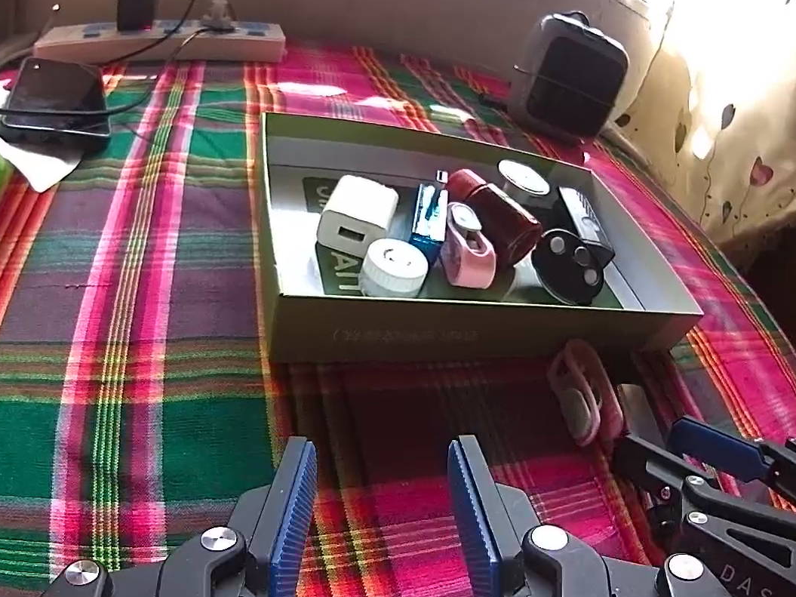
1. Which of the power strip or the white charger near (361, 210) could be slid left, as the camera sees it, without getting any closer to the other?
The power strip
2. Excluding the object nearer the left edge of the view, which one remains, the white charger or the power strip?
The white charger
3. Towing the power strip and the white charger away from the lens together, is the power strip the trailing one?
No
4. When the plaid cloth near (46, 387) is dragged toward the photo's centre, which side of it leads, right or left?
Right
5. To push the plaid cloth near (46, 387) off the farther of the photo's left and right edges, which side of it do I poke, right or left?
Left
